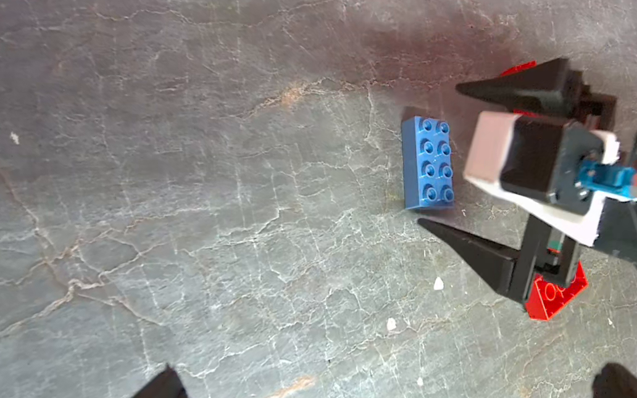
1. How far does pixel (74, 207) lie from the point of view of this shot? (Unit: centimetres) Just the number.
23.3
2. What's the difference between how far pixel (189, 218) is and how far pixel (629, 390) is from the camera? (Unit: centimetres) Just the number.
17.4
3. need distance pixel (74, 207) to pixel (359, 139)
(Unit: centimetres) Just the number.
16.8
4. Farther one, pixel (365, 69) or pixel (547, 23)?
pixel (547, 23)
